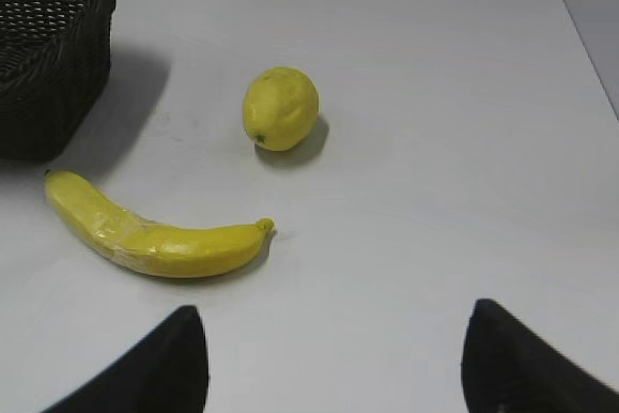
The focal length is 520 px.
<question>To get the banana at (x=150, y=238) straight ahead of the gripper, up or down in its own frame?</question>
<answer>down</answer>
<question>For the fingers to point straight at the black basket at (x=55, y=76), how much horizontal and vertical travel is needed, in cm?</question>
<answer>left 20.5 and up 1.9</answer>
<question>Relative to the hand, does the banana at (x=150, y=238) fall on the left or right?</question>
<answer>left</answer>
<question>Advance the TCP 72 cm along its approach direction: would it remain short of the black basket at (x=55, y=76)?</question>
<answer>no</answer>
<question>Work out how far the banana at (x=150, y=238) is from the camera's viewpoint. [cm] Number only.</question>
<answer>37.3</answer>
